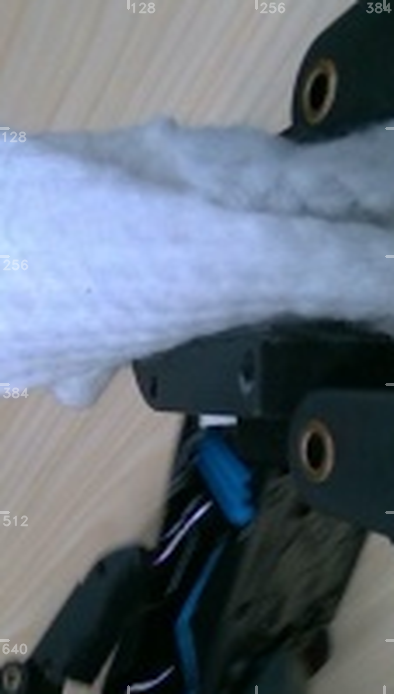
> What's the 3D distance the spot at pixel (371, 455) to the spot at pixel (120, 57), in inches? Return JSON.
{"answer_in": 7.5}
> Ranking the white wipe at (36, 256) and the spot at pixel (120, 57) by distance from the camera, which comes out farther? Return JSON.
{"answer": "spot at pixel (120, 57)"}
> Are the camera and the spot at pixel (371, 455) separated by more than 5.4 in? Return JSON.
{"answer": false}
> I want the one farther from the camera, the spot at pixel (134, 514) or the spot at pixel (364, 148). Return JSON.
{"answer": "spot at pixel (134, 514)"}
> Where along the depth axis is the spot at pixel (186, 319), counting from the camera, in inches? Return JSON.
{"answer_in": 3.3}
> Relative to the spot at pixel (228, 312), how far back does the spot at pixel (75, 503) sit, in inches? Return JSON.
{"answer_in": 7.2}
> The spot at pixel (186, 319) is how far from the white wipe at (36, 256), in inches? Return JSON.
{"answer_in": 0.7}
